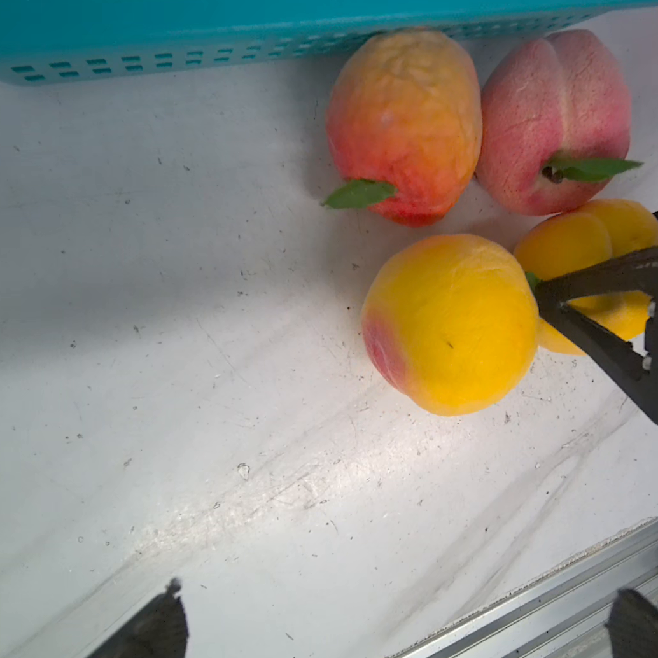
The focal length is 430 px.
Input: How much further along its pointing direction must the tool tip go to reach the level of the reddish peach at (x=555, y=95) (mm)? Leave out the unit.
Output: 146
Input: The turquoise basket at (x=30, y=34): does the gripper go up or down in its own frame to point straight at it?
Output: up
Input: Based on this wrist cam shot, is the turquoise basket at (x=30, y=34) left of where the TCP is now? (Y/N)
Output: Y
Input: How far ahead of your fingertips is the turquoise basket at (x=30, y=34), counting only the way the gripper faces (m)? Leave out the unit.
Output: 0.039
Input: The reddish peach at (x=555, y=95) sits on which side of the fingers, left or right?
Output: right
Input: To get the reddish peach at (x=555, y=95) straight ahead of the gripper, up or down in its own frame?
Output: up
